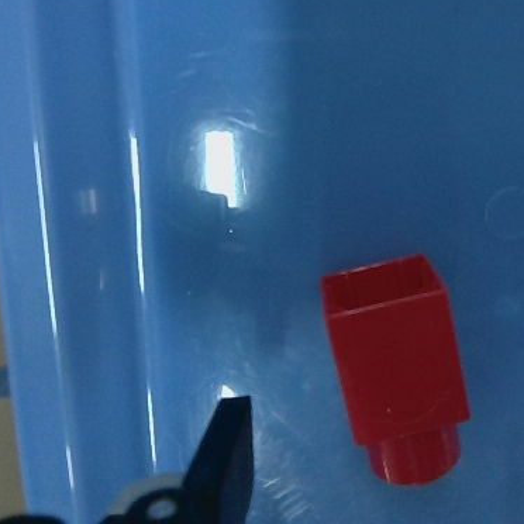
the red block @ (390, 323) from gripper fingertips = 2.4 centimeters
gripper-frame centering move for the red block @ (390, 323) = left 0.3 centimeters, up 2.3 centimeters
